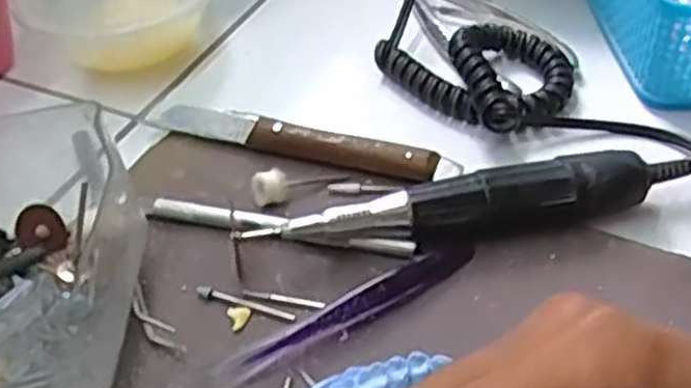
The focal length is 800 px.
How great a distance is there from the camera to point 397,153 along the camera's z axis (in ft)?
1.191

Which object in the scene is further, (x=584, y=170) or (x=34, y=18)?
(x=34, y=18)

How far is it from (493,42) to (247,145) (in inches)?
5.76

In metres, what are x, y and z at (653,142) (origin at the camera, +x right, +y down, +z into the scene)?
(0.151, -0.025, 0.380)

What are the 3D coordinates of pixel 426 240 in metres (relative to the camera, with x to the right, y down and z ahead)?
(0.034, 0.019, 0.330)

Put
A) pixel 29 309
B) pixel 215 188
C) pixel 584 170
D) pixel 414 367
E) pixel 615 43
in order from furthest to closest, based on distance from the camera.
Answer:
pixel 615 43, pixel 215 188, pixel 584 170, pixel 29 309, pixel 414 367

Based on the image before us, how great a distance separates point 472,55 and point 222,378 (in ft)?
0.631

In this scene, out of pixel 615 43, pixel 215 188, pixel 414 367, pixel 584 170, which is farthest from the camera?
pixel 615 43

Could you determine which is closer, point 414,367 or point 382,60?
point 414,367

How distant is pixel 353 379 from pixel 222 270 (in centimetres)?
8.9

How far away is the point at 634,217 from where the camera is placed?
34.6cm

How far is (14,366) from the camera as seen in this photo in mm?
286

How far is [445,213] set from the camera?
327 millimetres

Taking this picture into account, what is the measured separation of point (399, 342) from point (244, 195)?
4.18 inches

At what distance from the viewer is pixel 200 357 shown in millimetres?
307

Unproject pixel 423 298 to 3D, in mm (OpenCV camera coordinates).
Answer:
(31, 41, 318)

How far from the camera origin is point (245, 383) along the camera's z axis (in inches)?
11.72

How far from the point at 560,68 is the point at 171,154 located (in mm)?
198

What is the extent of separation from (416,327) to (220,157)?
13.1cm

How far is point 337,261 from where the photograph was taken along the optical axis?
33.6cm

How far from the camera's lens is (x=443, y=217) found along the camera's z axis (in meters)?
0.328

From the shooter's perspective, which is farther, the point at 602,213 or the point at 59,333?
the point at 602,213

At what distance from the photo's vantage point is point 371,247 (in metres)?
0.336
